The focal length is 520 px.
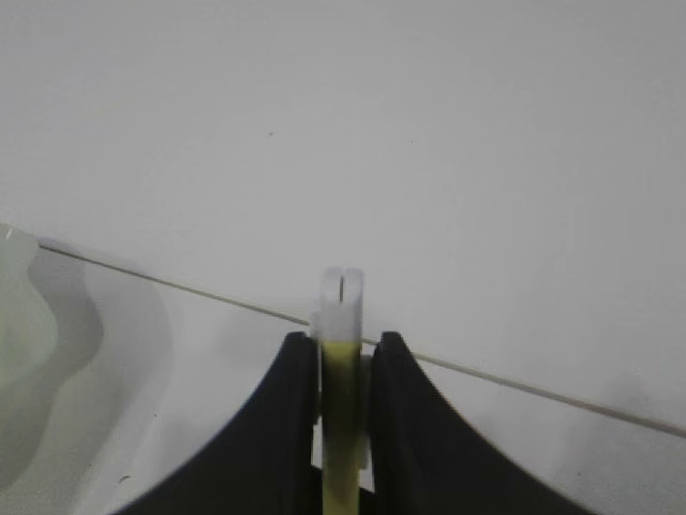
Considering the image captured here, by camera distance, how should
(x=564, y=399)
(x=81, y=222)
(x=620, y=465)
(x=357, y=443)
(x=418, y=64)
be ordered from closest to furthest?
(x=357, y=443), (x=620, y=465), (x=564, y=399), (x=81, y=222), (x=418, y=64)

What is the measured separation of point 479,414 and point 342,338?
18.0cm

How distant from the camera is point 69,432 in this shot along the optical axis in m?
0.264

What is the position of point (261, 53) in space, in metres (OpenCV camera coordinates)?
(-0.088, -0.192, 0.553)

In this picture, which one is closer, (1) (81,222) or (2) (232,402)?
(2) (232,402)

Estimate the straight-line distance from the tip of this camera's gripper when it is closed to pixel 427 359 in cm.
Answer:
17.8

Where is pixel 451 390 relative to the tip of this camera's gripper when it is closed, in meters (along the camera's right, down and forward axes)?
(0.056, 0.054, 0.153)

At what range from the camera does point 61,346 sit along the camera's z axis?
0.989ft

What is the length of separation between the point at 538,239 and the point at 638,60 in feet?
0.916

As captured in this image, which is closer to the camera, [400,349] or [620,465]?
[400,349]

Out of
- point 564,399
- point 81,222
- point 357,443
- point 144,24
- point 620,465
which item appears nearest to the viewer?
point 357,443

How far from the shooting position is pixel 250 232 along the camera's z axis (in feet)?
1.192

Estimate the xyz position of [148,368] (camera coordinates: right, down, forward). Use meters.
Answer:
(-0.107, 0.072, 0.289)

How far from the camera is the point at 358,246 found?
0.350 metres

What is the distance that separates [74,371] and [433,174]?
0.271m

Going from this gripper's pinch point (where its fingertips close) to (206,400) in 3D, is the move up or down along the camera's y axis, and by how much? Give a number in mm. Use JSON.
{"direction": "down", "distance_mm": 59}

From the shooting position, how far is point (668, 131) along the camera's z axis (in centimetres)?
42.6

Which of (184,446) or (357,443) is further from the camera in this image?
(184,446)

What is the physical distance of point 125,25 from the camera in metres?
0.616

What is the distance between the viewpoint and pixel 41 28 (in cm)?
62.0

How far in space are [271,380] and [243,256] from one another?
0.259 metres

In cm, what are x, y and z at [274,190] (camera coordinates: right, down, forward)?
(-5.3, -3.5, 39.5)

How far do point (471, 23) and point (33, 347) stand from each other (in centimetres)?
52.1

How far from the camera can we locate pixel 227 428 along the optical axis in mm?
79

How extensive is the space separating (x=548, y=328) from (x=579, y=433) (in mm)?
61

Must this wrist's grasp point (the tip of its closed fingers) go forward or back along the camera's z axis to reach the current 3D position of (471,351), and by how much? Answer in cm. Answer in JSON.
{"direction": "forward", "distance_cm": 16.9}

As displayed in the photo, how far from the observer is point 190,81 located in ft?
1.696
